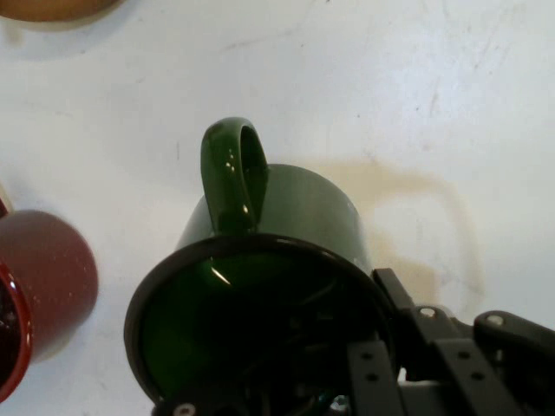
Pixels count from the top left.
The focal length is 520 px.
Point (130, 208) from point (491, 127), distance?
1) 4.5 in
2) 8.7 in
2
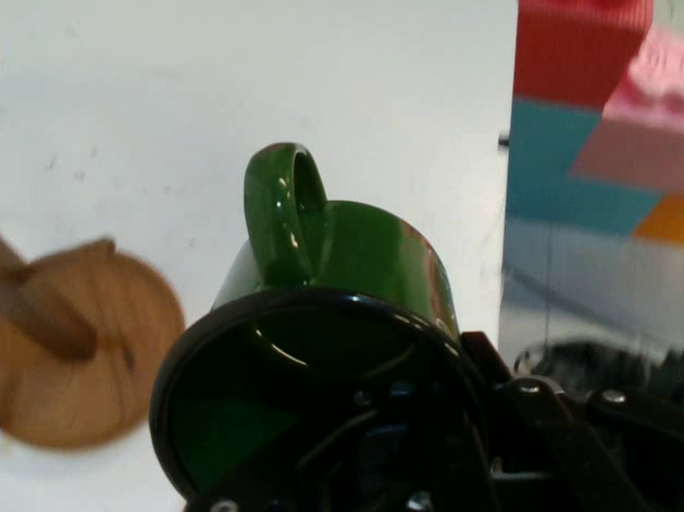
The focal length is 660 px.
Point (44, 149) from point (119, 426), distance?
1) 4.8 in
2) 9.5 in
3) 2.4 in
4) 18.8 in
2
